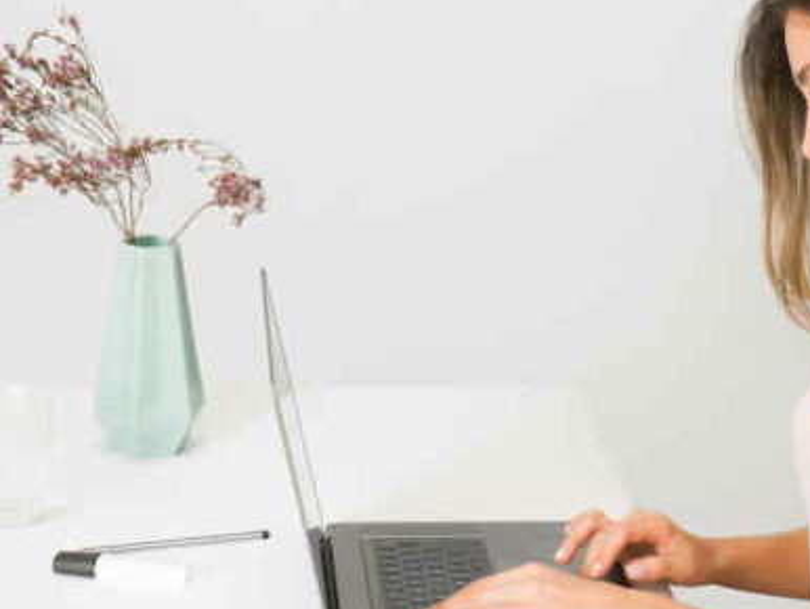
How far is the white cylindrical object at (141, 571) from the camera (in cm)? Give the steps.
Opposite edges: (94, 569), (189, 580)
Actual size: about 7.5 cm
Size in the image = sqrt((189 - 94)^2 + (580 - 569)^2) = 96 px
Focal length: about 2280 px
Distance from the camera = focal length * actual size / size in the image = 2280 * 7.5 / 96 = 178.1 cm
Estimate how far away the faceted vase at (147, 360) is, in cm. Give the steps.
Opposite edges: (149, 235), (147, 458)
Actual size: about 20.3 cm
Size in the image = sqrt((149 - 147)^2 + (458 - 235)^2) = 223 px
Distance from the camera = focal length * actual size / size in the image = 2280 * 20.3 / 223 = 207.6 cm
